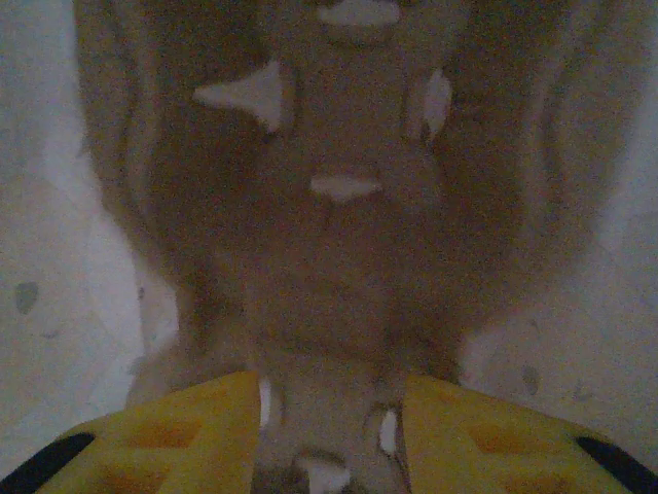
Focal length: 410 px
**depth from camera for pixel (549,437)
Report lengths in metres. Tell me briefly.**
Measured from the camera, pixel (549,437) is 0.064 metres away.

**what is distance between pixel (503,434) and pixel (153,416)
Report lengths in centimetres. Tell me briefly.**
The straight-line distance between pixel (503,434) and pixel (153,416) is 6.2 centimetres.

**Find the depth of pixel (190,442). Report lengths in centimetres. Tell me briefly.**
The distance between the lens and pixel (190,442) is 6.8 centimetres.

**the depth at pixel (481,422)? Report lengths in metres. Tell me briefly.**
Pixel (481,422) appears at a camera distance of 0.070 metres.

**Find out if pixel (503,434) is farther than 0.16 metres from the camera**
No.

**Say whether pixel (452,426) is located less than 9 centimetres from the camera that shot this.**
Yes.

